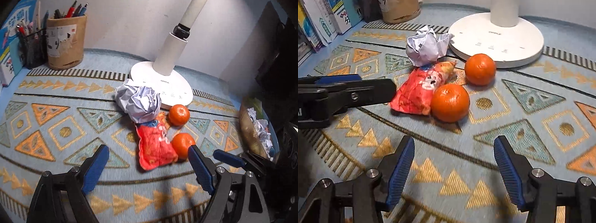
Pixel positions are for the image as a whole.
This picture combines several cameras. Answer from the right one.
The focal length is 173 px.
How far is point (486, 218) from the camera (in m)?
0.114
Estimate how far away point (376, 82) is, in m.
0.119
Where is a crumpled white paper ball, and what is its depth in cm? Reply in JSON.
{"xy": [425, 48], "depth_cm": 19.4}
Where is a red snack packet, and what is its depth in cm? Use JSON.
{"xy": [417, 93], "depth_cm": 18.2}
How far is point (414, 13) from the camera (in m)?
0.364
